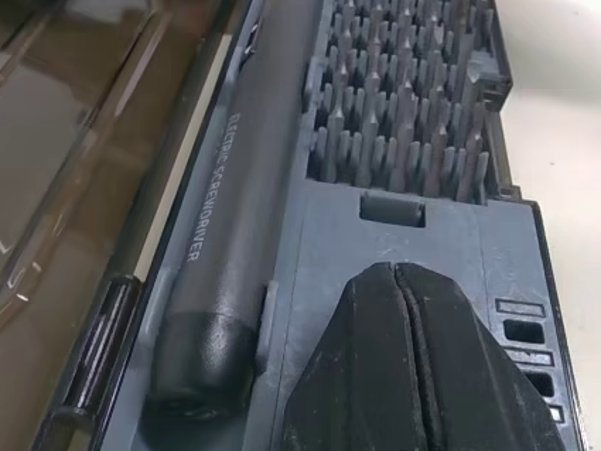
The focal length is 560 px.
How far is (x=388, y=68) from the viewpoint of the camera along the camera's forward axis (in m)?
0.154

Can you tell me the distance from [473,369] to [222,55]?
0.128m

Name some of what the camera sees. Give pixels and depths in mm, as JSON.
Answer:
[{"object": "grey driver handle", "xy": [235, 238], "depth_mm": 103}]

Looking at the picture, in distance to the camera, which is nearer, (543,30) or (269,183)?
(269,183)

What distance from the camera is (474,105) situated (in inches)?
5.69

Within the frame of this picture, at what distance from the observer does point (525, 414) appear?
0.060 meters

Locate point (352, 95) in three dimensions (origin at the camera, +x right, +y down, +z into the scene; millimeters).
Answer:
(13, -33, 142)

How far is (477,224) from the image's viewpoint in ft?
0.397

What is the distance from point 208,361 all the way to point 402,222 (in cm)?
5.6

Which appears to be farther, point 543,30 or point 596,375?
point 543,30

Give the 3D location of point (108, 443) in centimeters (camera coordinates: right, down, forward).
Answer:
(-2.9, 3.3, 8.6)

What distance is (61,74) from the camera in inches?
6.07

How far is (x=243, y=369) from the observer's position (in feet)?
0.294

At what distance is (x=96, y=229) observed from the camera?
0.122 m

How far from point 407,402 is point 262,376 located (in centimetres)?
3.7

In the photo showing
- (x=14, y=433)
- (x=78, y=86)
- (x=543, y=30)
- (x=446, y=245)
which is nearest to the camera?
(x=14, y=433)

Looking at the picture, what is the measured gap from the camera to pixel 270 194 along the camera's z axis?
11.3 centimetres

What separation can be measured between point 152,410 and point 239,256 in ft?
0.096
